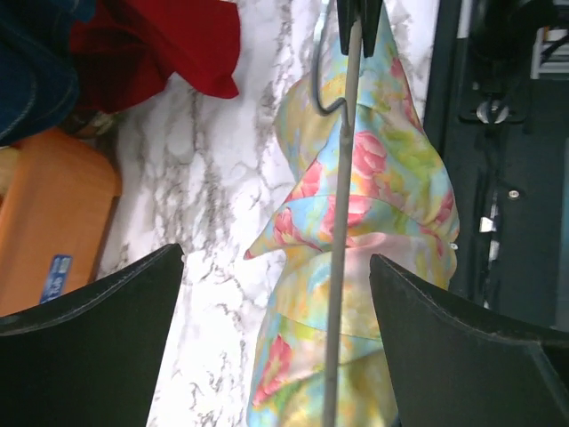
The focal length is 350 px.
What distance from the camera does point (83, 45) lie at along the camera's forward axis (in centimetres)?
42.3

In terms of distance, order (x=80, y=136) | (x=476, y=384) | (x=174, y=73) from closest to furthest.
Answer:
(x=476, y=384), (x=80, y=136), (x=174, y=73)

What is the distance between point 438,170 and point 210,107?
0.367 meters

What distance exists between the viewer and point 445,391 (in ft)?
0.244

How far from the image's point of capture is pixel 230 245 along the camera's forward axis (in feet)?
1.498

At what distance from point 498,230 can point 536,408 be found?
36.9 cm

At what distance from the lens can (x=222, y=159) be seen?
48.6 centimetres

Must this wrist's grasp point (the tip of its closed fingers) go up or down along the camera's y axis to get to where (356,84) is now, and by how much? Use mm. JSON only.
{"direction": "up", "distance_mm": 88}

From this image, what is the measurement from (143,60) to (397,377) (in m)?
0.508

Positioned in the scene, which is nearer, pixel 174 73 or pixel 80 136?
pixel 80 136

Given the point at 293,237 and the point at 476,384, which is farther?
the point at 293,237

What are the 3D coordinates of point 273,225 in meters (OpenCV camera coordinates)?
(-0.010, 0.006, 0.259)

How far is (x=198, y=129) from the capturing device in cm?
50.9

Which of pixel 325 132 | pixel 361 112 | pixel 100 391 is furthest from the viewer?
pixel 325 132

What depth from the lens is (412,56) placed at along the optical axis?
0.438 meters

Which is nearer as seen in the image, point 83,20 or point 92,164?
point 83,20

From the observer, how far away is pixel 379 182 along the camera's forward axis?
220mm

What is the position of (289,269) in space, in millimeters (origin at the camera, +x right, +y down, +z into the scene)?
(2, 35, 238)

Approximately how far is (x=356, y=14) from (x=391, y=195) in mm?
106

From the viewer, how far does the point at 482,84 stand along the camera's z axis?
399 mm

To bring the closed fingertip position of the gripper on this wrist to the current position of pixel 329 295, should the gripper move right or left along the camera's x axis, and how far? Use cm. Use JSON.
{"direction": "right", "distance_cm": 2.9}

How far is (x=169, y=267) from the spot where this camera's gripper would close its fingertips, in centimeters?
4.2

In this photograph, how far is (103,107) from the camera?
0.475 meters

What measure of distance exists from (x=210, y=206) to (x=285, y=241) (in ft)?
0.826

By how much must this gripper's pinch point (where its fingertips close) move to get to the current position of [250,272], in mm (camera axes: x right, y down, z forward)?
(-40, 51, 292)

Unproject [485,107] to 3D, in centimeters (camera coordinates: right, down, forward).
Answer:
(22.7, -12.6, 39.3)

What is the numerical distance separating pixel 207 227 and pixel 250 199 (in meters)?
0.070
